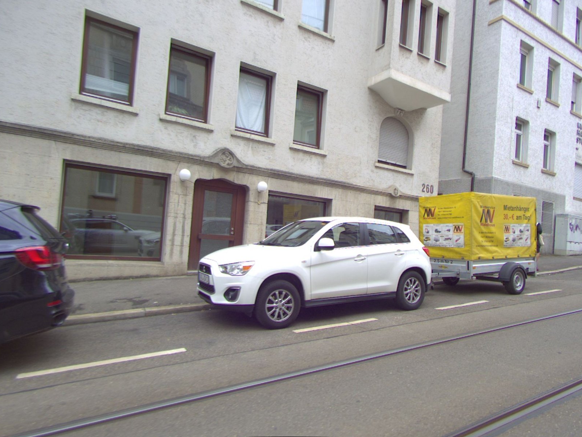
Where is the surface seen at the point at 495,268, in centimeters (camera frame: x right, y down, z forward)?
(457, 108, 803)

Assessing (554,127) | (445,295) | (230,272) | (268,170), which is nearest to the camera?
(230,272)

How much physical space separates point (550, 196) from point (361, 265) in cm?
1582

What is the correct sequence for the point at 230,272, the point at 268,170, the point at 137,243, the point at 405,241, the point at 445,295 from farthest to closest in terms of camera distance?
the point at 137,243 → the point at 268,170 → the point at 445,295 → the point at 405,241 → the point at 230,272

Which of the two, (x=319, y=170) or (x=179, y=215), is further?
(x=319, y=170)

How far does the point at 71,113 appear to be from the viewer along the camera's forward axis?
23.4 ft

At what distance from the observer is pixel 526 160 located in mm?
15831

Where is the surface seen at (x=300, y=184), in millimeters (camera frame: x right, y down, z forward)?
(262, -912, 9884)

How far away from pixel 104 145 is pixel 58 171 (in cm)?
98

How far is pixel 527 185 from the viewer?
15867 mm

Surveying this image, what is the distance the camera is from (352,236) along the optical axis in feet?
20.3

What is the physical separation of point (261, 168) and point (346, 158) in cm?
288

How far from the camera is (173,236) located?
8154 mm

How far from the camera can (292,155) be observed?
9767 mm

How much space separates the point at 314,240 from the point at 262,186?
155 inches

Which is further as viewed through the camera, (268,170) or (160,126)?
(268,170)

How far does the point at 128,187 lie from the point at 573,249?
19628 mm

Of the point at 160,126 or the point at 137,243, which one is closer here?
the point at 160,126

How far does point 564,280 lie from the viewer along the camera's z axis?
9.50m

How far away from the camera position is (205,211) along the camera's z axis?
8.77m

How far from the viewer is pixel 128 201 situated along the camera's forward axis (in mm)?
11857

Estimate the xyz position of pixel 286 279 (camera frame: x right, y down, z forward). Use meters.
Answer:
(-0.07, 0.86, 5.23)

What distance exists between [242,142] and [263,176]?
3.16ft
